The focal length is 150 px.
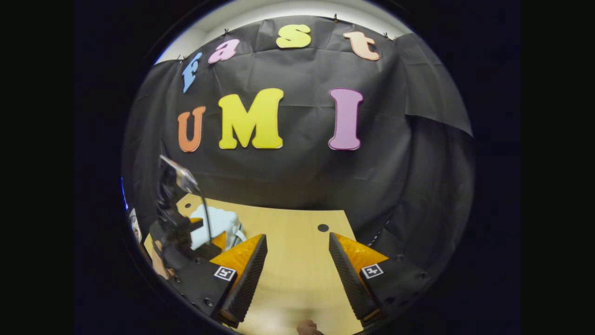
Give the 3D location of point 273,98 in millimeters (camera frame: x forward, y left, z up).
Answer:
(610, 125, 383)

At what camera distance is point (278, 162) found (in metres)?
0.702

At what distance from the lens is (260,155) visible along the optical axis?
0.698 metres

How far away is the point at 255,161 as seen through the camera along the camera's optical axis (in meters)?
0.709

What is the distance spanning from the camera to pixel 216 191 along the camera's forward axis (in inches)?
31.77

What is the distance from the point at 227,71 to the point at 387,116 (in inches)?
36.78

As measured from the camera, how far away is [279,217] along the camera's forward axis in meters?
0.714

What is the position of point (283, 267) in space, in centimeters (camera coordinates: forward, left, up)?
(41.5, 5.6, -39.7)

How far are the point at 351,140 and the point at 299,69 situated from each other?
1.590ft

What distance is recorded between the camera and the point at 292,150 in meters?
0.678

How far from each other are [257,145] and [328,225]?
566 millimetres

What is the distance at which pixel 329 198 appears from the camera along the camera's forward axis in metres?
0.767

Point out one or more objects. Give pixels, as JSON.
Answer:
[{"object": "suitcase", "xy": [216, 223]}]

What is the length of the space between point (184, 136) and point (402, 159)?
1.368 m

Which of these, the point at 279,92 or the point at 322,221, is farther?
the point at 322,221

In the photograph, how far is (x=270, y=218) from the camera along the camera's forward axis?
2.311ft

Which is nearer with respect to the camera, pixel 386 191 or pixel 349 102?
pixel 349 102
